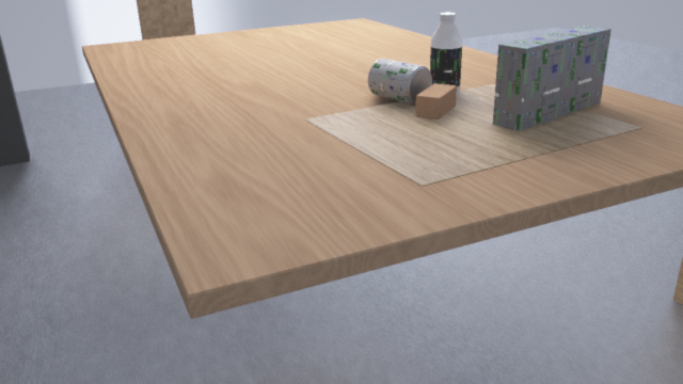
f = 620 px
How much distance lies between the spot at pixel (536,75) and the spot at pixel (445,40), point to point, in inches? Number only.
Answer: 9.8
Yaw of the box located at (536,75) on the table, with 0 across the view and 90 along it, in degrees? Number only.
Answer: 39
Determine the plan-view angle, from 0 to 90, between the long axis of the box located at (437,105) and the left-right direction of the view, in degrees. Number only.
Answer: 62
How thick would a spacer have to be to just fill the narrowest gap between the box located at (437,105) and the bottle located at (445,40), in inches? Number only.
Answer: 2.5
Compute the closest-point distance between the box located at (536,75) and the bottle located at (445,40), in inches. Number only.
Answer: 6.9
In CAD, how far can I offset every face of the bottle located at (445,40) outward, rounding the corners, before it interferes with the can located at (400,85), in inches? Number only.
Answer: 1.6
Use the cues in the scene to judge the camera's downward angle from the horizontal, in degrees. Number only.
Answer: 24
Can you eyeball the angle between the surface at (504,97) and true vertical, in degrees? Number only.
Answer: 0
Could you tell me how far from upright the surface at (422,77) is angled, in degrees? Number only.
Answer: 0
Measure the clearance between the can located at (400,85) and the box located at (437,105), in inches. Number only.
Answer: 0.5
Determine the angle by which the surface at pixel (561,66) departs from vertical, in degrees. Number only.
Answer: 0
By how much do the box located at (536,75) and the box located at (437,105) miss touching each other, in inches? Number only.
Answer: 3.7
